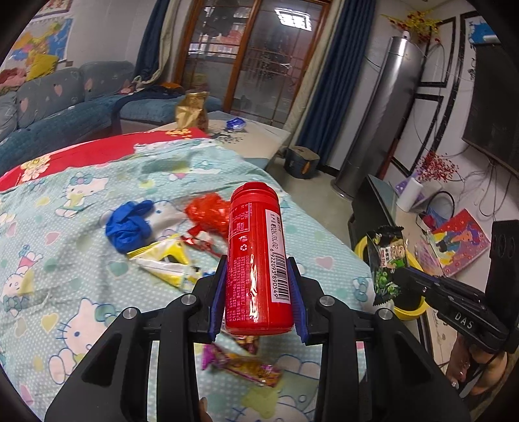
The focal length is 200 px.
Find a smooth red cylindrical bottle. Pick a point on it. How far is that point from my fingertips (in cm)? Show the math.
Where the fingertips would meet: pixel (257, 265), depth ≈ 13.1 cm
Smooth red cylindrical bottle: pixel (258, 308), depth ≈ 8.2 cm
Ahead = object depth - fingertip depth = 8.2 - 13.1 = -4.9 cm
Right of the fingertips ≈ 0.0 cm
Down from the fingertips ≈ 0.8 cm
Total distance = √(ahead² + right² + down²) = √((-4.9)² + 0.0² + 0.8²) = 5.0 cm
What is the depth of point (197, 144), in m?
0.500
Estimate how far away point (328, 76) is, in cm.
155.0
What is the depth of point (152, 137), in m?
0.497
